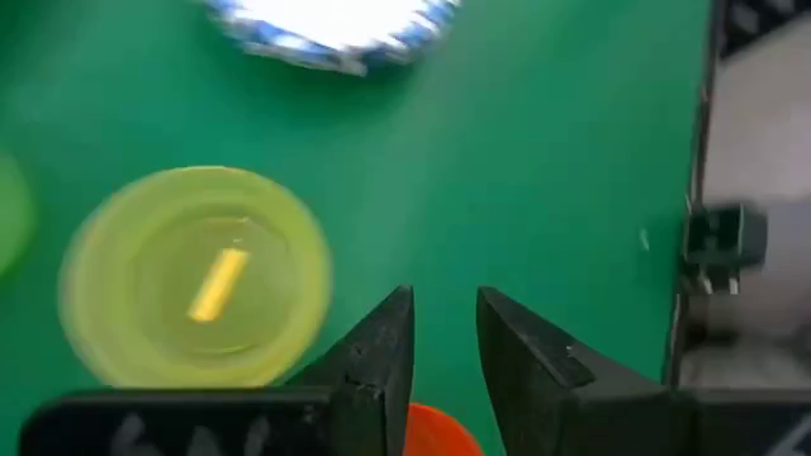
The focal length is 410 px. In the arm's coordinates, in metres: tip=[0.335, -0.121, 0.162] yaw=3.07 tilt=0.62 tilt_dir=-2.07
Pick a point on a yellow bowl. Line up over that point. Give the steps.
Yellow bowl: pixel (197, 279)
Where the gripper would land: (353, 311)
Error right in the image ~ -0.095 m
Error up in the image ~ 0.019 m
Image right, in the arm's axes = (cos(yaw), sin(yaw)) = (cos(3.07), sin(3.07)) = (-0.997, 0.072)
Image up, in the arm's axes = (-sin(yaw), cos(yaw)) = (-0.072, -0.997)
Move = error right * image right + error up * image up = -0.095 * (-0.997, 0.072) + 0.019 * (-0.072, -0.997) = (0.093, -0.026) m
New position = tip + move = (0.335, -0.121) + (0.093, -0.026) = (0.428, -0.147) m
Distance to move = sqrt(0.093**2 + (-0.026)**2) = 0.097 m
Lined up to begin with (within 0.02 m)? 0.097 >= 0.02, so no
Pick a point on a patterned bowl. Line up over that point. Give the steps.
Patterned bowl: pixel (332, 29)
Where the gripper would land: (353, 311)
Error right in the image ~ -0.025 m
Error up in the image ~ 0.168 m
Image right, in the arm's axes = (cos(yaw), sin(yaw)) = (cos(3.07), sin(3.07)) = (-0.997, 0.072)
Image up, in the arm's axes = (-sin(yaw), cos(yaw)) = (-0.072, -0.997)
Move = error right * image right + error up * image up = -0.025 * (-0.997, 0.072) + 0.168 * (-0.072, -0.997) = (0.013, -0.169) m
New position = tip + move = (0.335, -0.121) + (0.013, -0.169) = (0.348, -0.290) m
Distance to move = sqrt(0.013**2 + (-0.169)**2) = 0.169 m
Lined up to begin with (within 0.02 m)? 0.169 >= 0.02, so no
